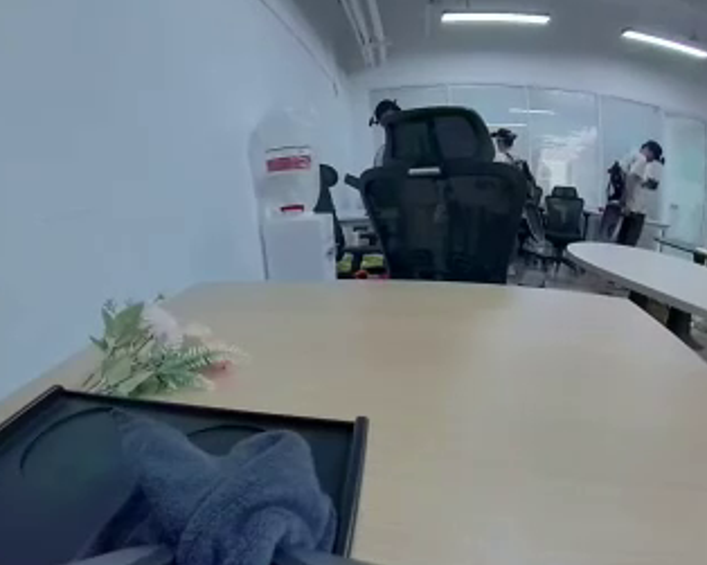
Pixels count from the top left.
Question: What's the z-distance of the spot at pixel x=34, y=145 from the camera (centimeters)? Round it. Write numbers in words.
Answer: Forty-eight centimetres

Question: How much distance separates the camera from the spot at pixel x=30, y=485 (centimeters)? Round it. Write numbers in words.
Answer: Eleven centimetres

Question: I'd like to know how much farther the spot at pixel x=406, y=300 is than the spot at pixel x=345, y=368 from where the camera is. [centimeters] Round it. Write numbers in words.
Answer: Twenty-six centimetres

